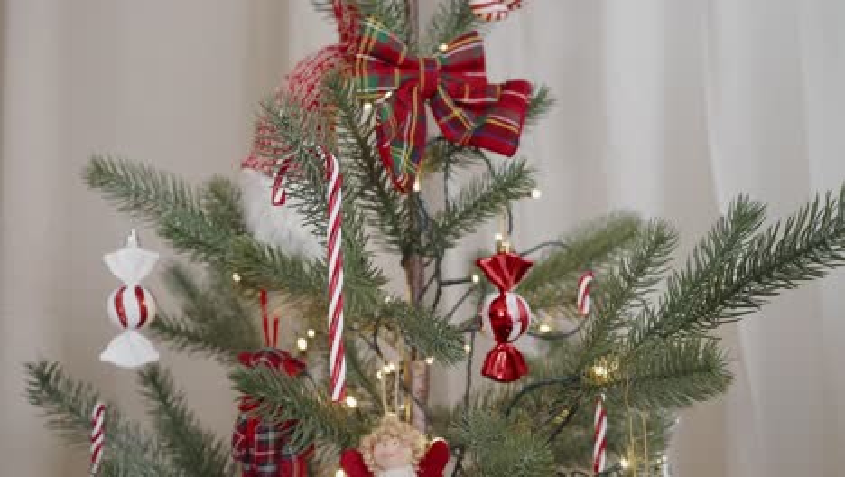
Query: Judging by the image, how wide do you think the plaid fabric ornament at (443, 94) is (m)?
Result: Just about 0.114 metres.
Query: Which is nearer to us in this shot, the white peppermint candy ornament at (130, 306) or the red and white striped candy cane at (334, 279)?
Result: That would be the red and white striped candy cane.
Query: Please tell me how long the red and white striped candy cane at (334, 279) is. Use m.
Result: I'd put the red and white striped candy cane at (334, 279) at 0.130 metres.
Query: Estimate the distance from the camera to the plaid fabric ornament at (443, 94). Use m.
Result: It's 0.850 metres away.
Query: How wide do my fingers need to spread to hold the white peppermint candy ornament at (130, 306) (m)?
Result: Just about 0.031 metres.
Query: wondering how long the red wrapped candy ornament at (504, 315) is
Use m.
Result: About 0.078 metres, I think.
